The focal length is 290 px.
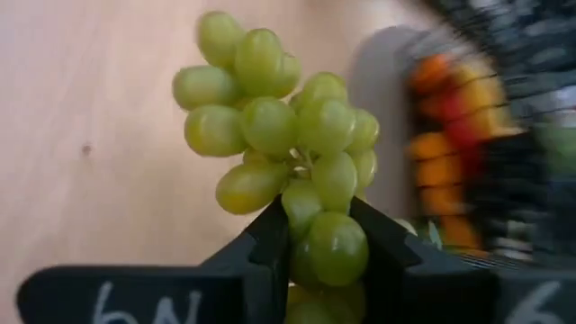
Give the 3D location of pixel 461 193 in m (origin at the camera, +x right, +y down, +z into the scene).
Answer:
(0.161, 0.030, 0.269)

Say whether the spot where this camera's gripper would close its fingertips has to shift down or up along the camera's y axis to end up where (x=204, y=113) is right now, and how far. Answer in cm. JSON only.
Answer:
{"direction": "up", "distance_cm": 3.4}

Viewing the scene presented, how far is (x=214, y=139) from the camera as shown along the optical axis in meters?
0.10

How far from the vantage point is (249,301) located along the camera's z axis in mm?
41

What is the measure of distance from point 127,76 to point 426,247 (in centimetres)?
17.3

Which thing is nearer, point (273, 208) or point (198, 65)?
point (273, 208)

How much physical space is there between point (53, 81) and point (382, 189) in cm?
25.0

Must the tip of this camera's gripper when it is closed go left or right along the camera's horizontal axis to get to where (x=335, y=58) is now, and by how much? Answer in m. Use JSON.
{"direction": "right", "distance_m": 0.035}

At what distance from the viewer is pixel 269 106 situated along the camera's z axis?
93 millimetres

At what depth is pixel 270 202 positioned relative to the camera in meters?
0.10

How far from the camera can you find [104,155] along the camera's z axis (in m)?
0.15

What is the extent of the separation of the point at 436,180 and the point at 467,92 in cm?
9.1

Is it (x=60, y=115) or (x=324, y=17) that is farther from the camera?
(x=324, y=17)

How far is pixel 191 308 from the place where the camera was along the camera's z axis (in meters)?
0.04

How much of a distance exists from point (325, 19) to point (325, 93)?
21.3cm

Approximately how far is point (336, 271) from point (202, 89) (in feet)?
0.23

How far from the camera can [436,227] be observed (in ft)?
0.95

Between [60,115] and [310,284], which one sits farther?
[60,115]

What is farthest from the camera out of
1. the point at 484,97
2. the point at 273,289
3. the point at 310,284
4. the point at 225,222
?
the point at 484,97

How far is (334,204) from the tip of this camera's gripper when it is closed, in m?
0.02

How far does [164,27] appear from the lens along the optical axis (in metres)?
0.19

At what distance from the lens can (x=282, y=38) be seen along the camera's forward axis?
9.52 inches

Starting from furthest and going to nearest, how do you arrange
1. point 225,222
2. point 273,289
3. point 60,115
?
1. point 225,222
2. point 60,115
3. point 273,289

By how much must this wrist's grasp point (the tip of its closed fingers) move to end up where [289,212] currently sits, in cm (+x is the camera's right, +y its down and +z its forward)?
(-1.0, -0.3, -2.3)

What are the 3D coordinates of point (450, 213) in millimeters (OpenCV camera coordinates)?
(153, 49, 272)

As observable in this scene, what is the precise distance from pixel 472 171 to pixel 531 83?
86 mm

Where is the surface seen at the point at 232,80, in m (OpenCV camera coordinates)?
(-0.019, -0.028, 0.103)
